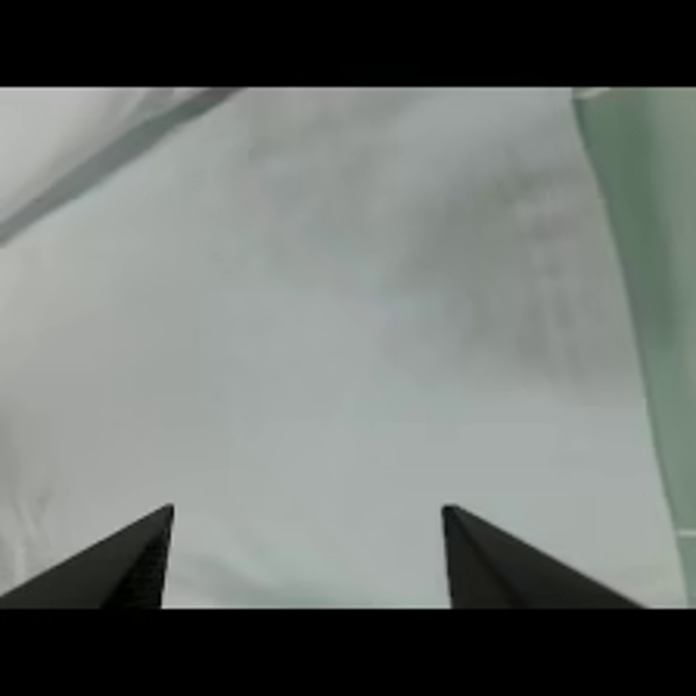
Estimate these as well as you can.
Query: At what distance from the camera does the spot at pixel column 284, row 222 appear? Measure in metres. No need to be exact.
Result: about 0.23 metres
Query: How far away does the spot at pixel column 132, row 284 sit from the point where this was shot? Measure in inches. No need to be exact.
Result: about 11 inches
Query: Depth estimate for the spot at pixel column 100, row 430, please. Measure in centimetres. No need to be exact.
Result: about 34 centimetres
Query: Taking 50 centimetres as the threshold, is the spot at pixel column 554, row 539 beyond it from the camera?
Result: nope
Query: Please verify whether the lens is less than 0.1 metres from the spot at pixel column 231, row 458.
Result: nope
